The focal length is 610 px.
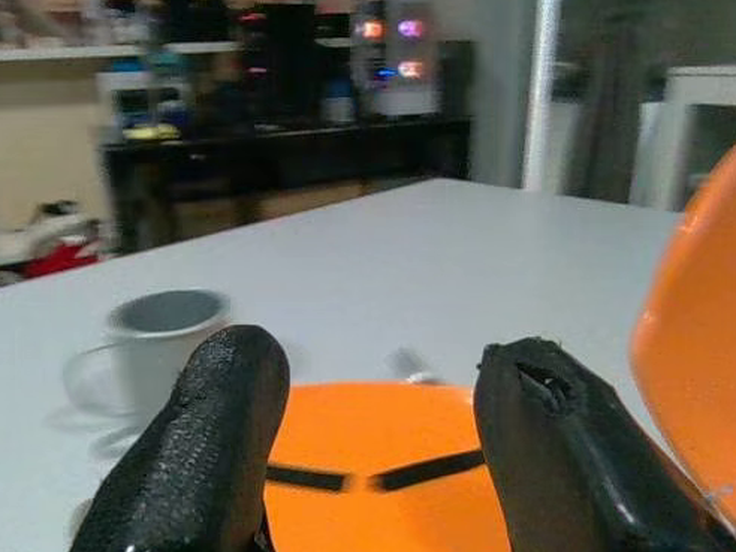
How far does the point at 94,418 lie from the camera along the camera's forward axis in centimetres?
39.3

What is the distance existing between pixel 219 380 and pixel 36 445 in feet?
1.180

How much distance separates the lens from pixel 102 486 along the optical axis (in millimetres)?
65

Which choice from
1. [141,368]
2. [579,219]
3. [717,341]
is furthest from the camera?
[579,219]

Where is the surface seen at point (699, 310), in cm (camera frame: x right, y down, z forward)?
(10.4, 1.1, 19.9)

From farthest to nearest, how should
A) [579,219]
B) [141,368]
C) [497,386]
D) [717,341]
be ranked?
1. [579,219]
2. [141,368]
3. [717,341]
4. [497,386]

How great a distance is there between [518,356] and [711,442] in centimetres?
13.7

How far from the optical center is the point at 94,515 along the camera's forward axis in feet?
0.194

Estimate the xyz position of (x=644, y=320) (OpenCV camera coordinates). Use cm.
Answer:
(8.7, 1.4, 19.7)

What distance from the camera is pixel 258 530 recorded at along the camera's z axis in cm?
6.5

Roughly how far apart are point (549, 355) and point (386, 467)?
0.268 metres

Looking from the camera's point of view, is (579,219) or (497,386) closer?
(497,386)

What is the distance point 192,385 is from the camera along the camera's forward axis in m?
0.076

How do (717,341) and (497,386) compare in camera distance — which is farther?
(717,341)

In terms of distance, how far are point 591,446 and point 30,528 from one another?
1.060ft

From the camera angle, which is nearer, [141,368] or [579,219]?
[141,368]

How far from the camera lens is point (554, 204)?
96.4 centimetres

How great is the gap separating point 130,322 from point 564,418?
0.370m

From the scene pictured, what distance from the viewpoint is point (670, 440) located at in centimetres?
18.5

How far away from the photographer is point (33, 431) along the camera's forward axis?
38.0 centimetres

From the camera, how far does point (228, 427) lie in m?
0.065

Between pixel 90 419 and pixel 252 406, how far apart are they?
372mm

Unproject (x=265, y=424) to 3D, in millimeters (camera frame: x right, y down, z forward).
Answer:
(-13, 20, 79)
